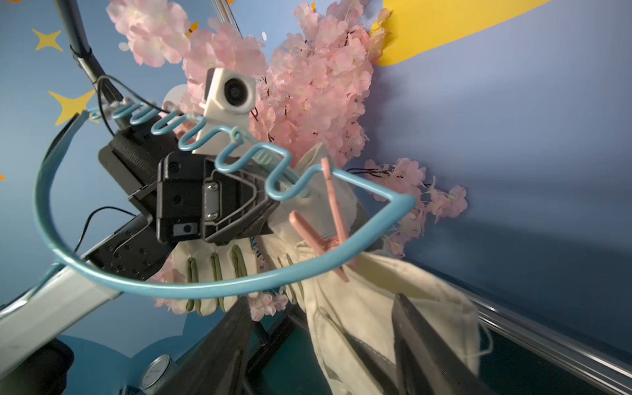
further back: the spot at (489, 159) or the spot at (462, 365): The spot at (489, 159)
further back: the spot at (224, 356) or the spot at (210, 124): The spot at (210, 124)
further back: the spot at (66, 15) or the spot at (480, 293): The spot at (480, 293)
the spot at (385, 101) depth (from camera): 0.39 m
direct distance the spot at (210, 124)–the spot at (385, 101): 0.30 m
